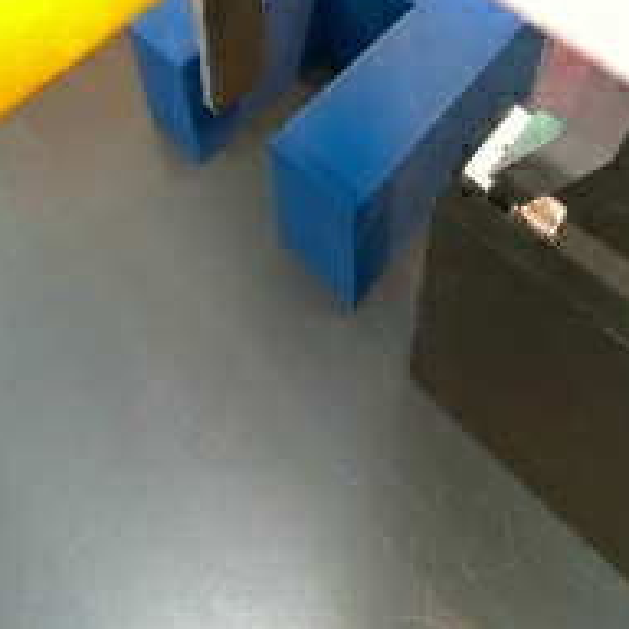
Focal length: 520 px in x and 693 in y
Question: Is the camera more than 7 centimetres away from the surface at x=358, y=211? Return a boolean.
Answer: True

Question: Where along the depth axis is the surface at x=299, y=437, counting from the camera? Use centimeters. Number only.
Answer: 13.0

Question: Of the two, the surface at x=198, y=122 and the surface at x=306, y=165, which is closest to the camera?
Answer: surface at x=306, y=165

Question: Compute the depth of the surface at x=204, y=316 in camera coordinates. Use centimeters. Number only.
Answer: 14.7

Question: I want to know how far the surface at x=348, y=99 is from the camera. Use centimeters. Number only.
Answer: 14.0

